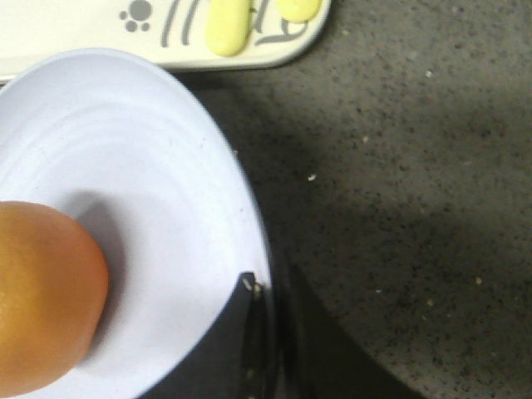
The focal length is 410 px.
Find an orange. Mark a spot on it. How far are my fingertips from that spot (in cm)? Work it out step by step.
Where the fingertips would meet: at (273, 302), depth ≈ 11.7 cm
Orange: at (54, 278), depth ≈ 14.7 cm
Ahead = object depth - fingertip depth = 14.7 - 11.7 = 3.0 cm
Right of the fingertips ≈ -7.7 cm
Down from the fingertips ≈ 0.0 cm
Straight-line distance = sqrt(ahead^2 + right^2 + down^2) = sqrt(3.0^2 + (-7.7)^2 + 0.0^2) = 8.3 cm
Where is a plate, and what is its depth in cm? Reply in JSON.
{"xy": [108, 143], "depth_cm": 18.5}
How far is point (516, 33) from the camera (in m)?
0.18
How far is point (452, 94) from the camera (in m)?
0.19
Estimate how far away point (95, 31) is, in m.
0.24
